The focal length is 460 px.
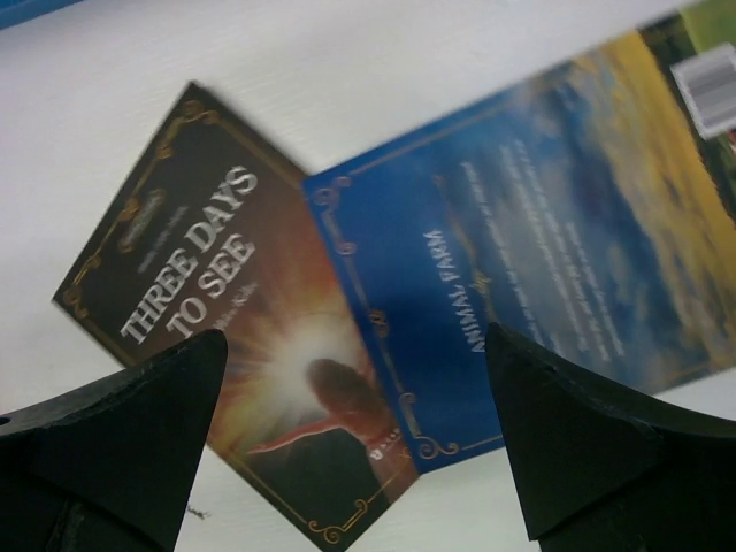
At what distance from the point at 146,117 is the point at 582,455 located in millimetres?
245

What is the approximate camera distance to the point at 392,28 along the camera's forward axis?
20.7 centimetres

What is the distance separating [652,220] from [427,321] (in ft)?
0.330

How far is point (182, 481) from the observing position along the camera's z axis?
115 millimetres

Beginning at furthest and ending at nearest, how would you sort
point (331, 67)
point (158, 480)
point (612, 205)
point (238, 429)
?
1. point (238, 429)
2. point (331, 67)
3. point (612, 205)
4. point (158, 480)

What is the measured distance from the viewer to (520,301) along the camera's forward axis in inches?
7.57

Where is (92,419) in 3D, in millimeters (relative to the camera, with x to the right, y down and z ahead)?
(-48, 24, 78)

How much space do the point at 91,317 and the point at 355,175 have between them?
166mm

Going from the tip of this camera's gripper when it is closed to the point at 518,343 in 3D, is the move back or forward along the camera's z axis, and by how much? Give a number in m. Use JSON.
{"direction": "back", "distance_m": 0.026}

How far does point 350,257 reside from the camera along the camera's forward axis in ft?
0.662

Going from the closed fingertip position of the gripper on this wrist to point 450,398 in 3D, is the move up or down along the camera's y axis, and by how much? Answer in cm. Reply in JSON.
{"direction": "down", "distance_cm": 3.3}

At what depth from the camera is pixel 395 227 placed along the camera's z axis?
198 mm

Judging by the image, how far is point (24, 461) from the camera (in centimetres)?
6.3

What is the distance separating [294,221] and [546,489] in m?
0.157

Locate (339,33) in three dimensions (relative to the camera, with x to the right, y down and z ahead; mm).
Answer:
(-14, -115, 211)

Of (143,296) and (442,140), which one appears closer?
(442,140)

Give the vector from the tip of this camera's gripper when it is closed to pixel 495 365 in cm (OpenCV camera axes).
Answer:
(4.4, 0.7, -0.9)

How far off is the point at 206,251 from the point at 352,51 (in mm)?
119

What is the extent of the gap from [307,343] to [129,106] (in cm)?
15.5

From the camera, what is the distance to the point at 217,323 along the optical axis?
0.754 ft

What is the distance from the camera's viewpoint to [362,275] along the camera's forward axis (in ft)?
0.660

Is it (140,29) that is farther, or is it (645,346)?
(140,29)

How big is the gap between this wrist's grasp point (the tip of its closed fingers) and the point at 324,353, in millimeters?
75

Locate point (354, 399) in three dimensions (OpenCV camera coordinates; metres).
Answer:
(-0.007, 0.058, 0.220)

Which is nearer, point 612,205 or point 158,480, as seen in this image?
point 158,480

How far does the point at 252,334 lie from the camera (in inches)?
8.93

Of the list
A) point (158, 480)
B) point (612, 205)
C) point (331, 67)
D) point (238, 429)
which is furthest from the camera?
point (238, 429)
